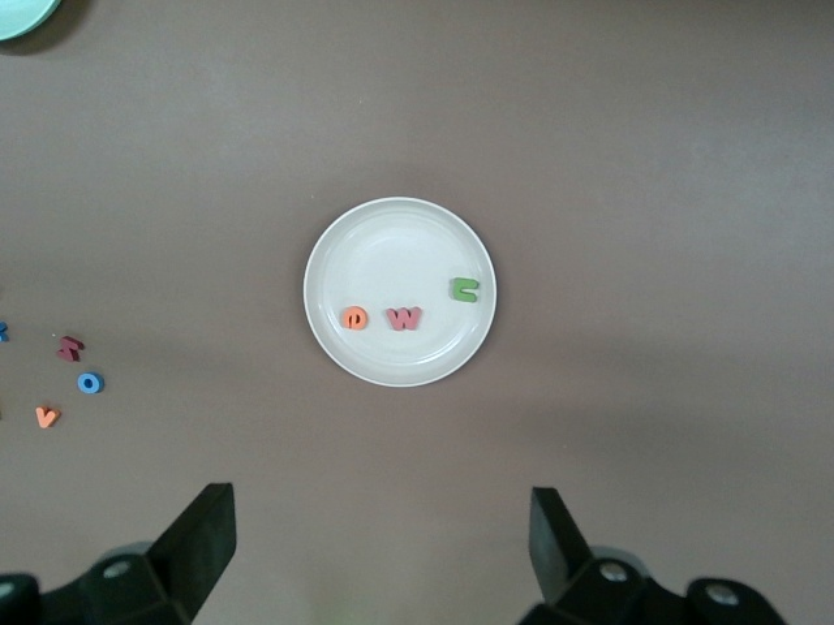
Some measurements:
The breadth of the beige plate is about one hundred ninety-nine millimetres.
